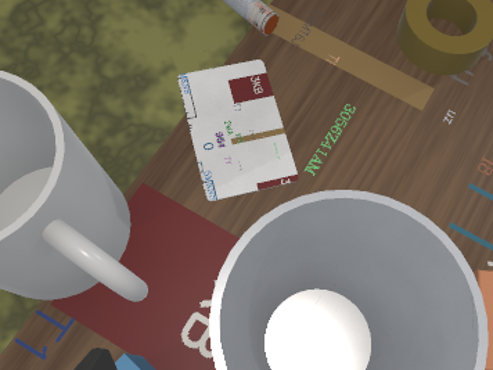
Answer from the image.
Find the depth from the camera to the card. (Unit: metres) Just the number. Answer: 0.257
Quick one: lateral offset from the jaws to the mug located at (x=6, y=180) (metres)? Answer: 0.162 to the left
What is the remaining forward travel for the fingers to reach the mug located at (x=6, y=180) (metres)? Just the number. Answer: 0.141
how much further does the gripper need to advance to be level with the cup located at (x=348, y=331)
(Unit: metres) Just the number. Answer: 0.092
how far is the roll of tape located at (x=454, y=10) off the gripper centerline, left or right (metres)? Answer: 0.092 to the right
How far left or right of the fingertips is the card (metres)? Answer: 0.044 to the left
